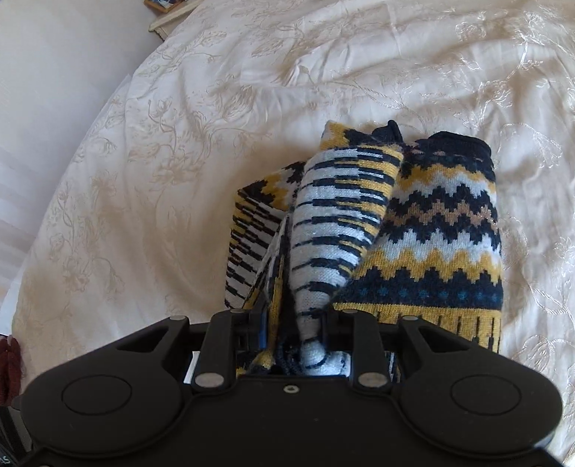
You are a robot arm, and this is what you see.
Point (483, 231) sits 0.144 m from the camera.
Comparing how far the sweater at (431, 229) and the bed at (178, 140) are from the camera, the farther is the bed.
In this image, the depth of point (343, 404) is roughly 0.049 m.
